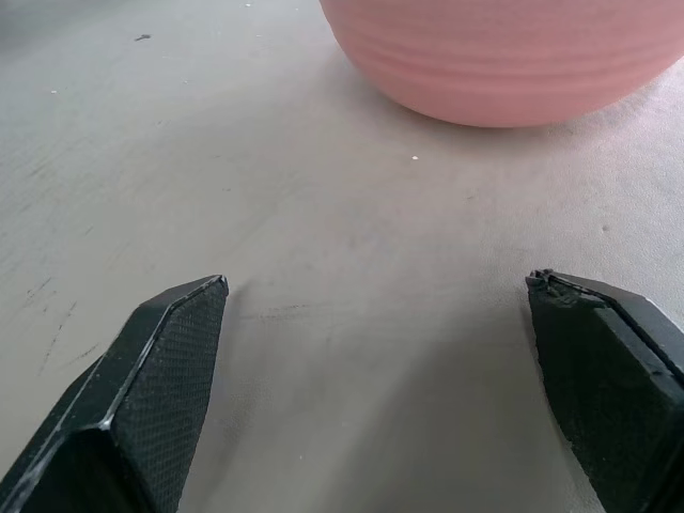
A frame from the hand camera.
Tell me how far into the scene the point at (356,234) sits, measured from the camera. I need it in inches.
4.7
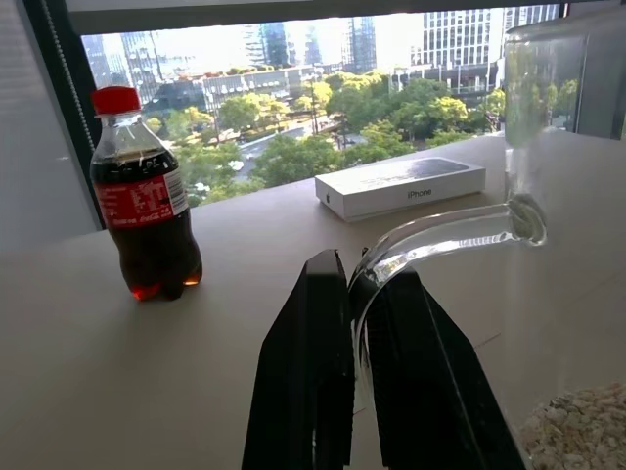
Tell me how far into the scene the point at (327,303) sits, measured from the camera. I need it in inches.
2.8
